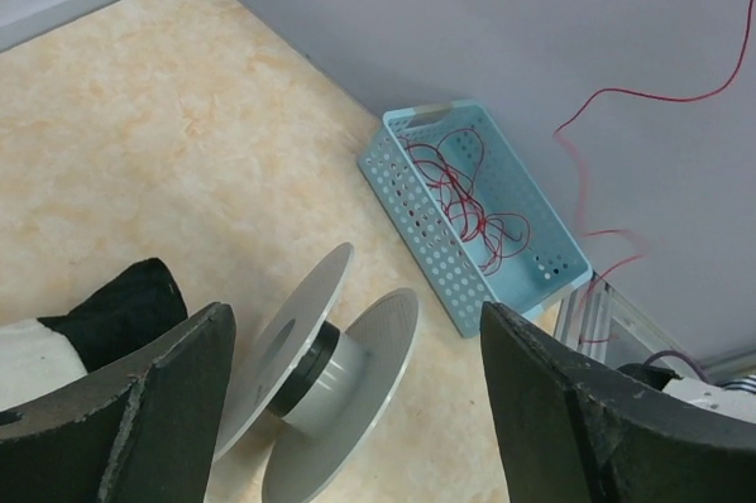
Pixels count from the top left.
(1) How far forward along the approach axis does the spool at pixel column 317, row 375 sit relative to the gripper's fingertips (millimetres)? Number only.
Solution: 96
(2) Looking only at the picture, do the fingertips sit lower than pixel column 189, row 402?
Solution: no
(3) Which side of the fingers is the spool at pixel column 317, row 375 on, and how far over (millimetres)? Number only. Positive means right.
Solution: -27
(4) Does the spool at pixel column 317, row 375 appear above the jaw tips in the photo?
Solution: no
